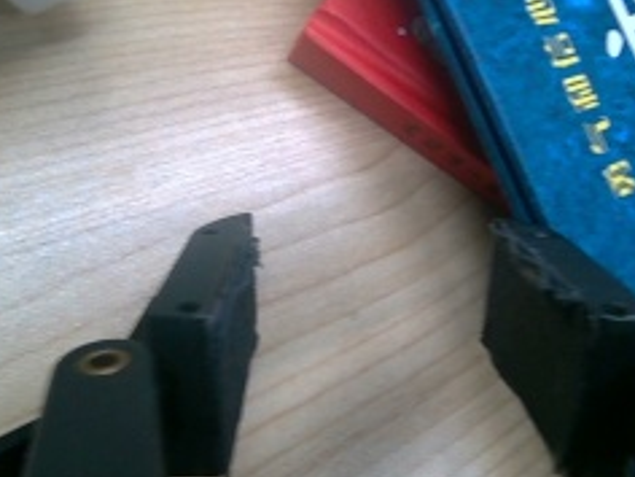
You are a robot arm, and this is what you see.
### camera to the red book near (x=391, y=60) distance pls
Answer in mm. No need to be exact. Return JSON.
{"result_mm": 124}

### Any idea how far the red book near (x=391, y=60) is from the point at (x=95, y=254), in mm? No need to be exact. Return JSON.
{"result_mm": 71}

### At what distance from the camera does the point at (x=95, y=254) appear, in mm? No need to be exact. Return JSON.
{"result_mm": 102}

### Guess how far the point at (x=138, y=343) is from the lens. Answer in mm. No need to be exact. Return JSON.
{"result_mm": 72}

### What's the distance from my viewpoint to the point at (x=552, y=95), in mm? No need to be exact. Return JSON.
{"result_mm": 120}

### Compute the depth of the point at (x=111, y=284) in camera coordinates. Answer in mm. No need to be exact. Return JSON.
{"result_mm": 101}

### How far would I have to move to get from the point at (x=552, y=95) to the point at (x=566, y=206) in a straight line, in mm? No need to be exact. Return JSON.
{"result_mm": 31}

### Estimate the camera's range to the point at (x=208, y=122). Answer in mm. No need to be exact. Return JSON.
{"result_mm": 116}

